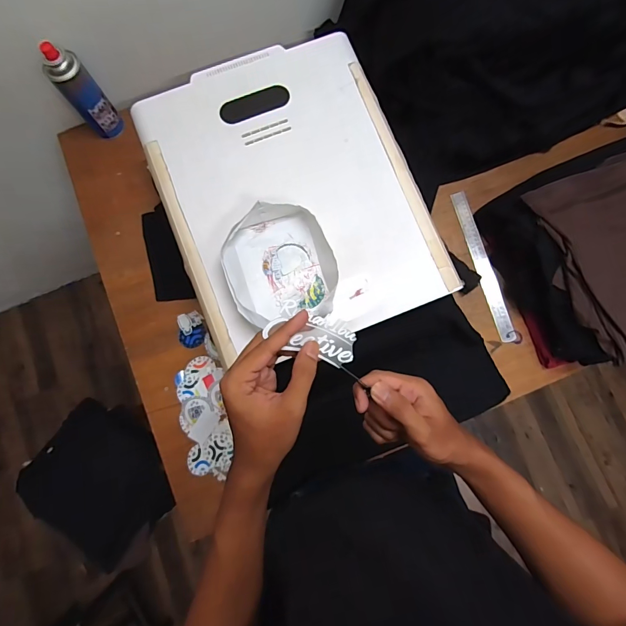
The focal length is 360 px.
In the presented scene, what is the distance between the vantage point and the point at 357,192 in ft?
1.962

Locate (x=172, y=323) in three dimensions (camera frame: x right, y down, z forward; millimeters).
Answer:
(-281, 22, 729)

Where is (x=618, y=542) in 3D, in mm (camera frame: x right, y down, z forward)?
(1186, 889, 1412)

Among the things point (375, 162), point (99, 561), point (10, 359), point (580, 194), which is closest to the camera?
point (375, 162)

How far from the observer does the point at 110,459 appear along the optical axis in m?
0.896

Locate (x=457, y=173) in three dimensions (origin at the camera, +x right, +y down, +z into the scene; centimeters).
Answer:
(29.4, -28.3, 74.1)

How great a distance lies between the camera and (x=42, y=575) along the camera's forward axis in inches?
54.61

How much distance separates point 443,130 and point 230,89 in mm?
396

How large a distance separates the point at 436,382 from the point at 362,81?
56.0 cm

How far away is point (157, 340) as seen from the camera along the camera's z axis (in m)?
0.721

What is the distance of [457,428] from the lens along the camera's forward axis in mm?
365

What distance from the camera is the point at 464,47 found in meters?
0.567

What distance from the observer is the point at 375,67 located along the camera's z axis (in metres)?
0.676

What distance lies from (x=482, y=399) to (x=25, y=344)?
68.40 inches

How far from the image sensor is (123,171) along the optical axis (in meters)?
0.796

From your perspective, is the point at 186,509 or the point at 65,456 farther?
the point at 65,456

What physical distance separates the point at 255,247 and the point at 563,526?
51.0 centimetres

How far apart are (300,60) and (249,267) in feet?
1.233

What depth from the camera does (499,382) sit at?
70.7 cm

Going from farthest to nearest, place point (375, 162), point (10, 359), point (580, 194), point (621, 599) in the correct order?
1. point (10, 359)
2. point (580, 194)
3. point (375, 162)
4. point (621, 599)

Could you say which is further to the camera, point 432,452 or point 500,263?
point 500,263

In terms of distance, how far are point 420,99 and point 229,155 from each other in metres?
0.361

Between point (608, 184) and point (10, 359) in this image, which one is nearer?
point (608, 184)
